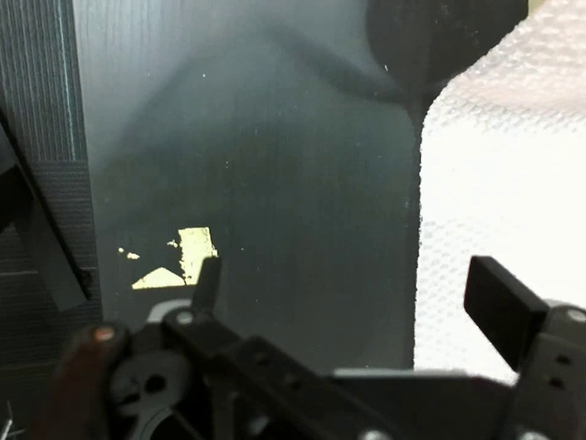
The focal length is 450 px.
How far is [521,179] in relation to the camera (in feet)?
1.409

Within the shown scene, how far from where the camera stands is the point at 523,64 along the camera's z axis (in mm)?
301

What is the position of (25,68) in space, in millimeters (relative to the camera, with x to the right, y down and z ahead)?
(-570, -322, 915)

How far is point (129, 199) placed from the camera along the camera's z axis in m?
0.337

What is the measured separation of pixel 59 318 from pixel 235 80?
0.968 m

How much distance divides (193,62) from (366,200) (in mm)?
185

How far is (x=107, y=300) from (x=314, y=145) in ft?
0.696

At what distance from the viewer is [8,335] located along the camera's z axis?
1.046m

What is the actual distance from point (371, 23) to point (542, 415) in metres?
0.335

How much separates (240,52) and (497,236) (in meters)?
0.291

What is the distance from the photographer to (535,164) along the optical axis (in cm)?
42.9

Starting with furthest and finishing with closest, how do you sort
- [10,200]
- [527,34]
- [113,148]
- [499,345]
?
[10,200] > [113,148] > [527,34] > [499,345]

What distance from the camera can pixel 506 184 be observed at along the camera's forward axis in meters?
0.427

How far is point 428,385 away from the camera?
0.095m

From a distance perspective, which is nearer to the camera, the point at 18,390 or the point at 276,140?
the point at 276,140

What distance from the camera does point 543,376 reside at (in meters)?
0.090

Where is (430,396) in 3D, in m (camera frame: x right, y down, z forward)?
(0.027, 0.035, 0.092)

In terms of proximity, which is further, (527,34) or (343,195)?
(343,195)

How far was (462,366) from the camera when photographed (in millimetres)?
474

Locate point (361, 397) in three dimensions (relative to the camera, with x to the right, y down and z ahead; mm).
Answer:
(13, 34, 86)

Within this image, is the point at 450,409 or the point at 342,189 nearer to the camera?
the point at 450,409

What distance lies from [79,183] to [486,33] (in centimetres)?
90.4

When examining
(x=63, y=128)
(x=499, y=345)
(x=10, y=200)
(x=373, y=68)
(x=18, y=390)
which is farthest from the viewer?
(x=18, y=390)
